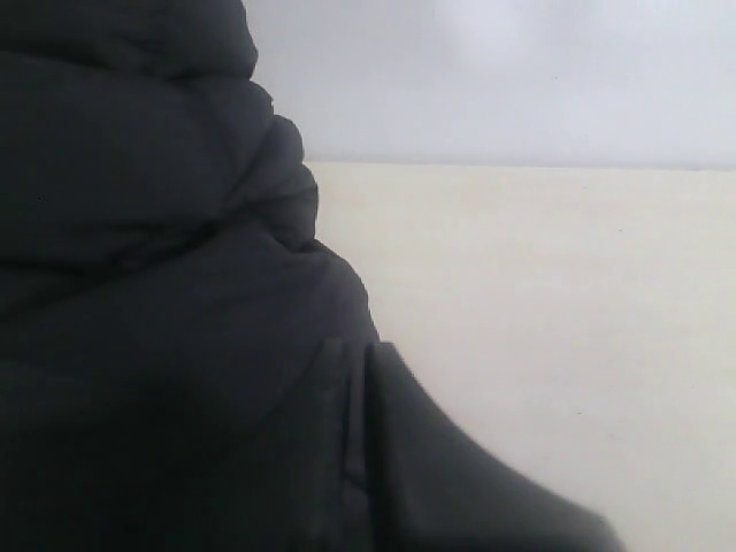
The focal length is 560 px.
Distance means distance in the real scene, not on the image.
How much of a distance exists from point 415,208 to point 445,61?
0.164 meters

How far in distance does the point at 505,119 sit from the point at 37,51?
57.3cm

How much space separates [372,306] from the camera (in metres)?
0.456

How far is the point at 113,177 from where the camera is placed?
0.136 metres

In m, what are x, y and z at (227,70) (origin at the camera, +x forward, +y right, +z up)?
(0.184, -0.045, 0.058)

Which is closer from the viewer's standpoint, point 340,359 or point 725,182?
point 340,359

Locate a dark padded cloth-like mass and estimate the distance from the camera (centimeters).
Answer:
[138,230], 14.2 centimeters

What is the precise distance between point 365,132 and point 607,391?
1.277ft

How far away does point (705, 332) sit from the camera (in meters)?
0.435

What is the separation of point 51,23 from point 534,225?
1.629 feet

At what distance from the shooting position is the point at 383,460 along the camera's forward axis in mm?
74

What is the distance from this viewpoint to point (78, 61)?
14.2 cm

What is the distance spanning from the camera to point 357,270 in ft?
1.636

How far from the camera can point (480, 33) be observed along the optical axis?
597mm

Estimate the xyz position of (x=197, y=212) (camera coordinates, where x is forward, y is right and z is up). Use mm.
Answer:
(151, -45, 10)

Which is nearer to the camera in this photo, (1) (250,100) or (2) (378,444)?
(2) (378,444)

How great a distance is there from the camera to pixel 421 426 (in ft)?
0.267

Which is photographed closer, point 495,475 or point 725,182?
point 495,475
